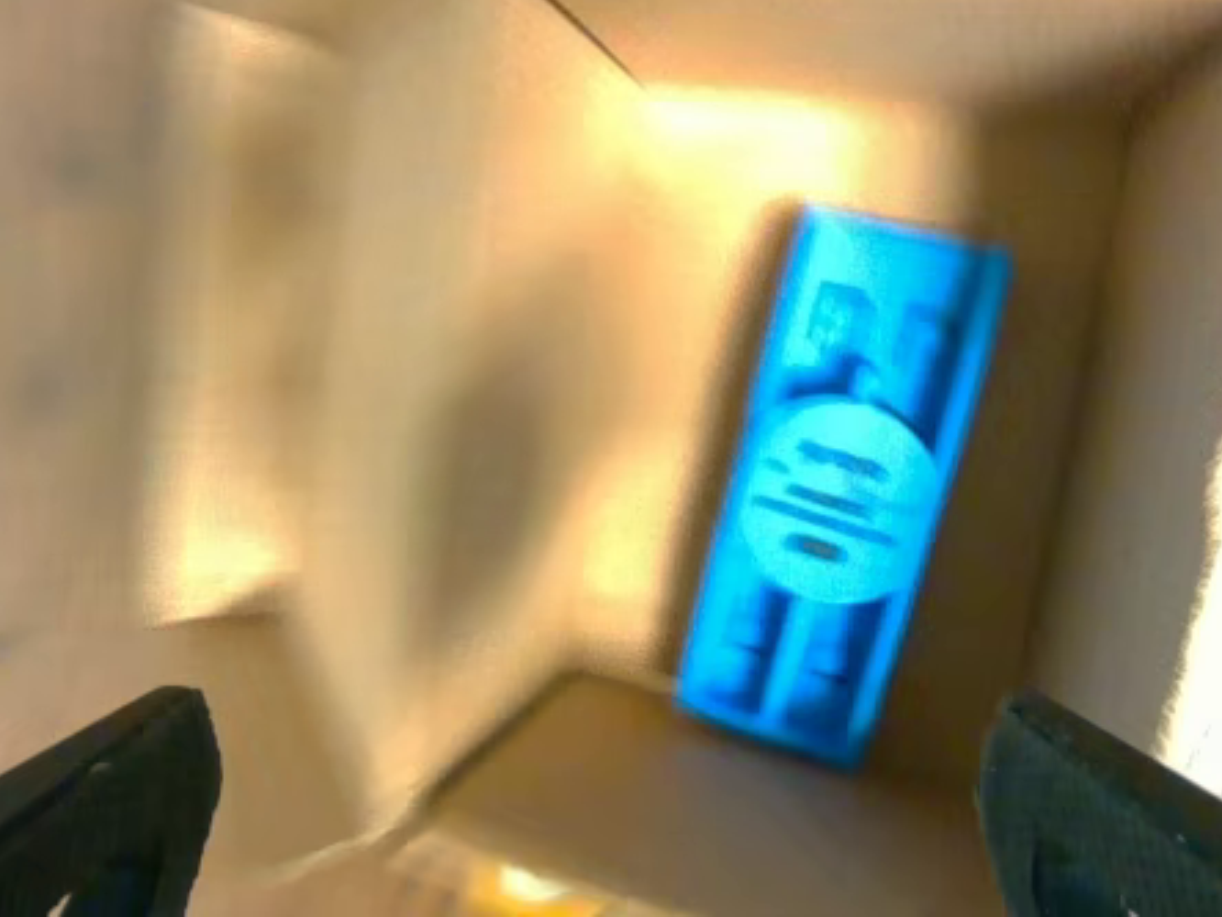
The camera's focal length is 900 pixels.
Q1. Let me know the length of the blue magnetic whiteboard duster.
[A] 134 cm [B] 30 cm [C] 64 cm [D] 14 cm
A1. [D] 14 cm

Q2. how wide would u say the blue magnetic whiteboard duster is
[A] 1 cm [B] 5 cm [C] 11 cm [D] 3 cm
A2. [B] 5 cm

